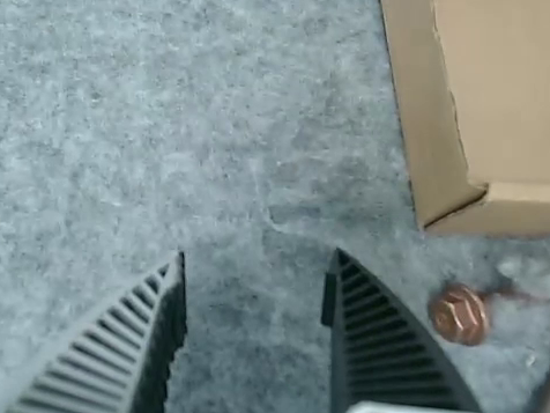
Pixel (x=4, y=178) appears at a camera distance of 7 inches.
Pixel (x=461, y=301) has a depth from the camera of 7 inches.
The distance from the camera to pixel (x=476, y=300) is 7 inches.
Of pixel (x=296, y=258) and pixel (x=258, y=38), the one in front from the camera's view is pixel (x=296, y=258).
Pixel (x=424, y=97) sits 7 inches from the camera.
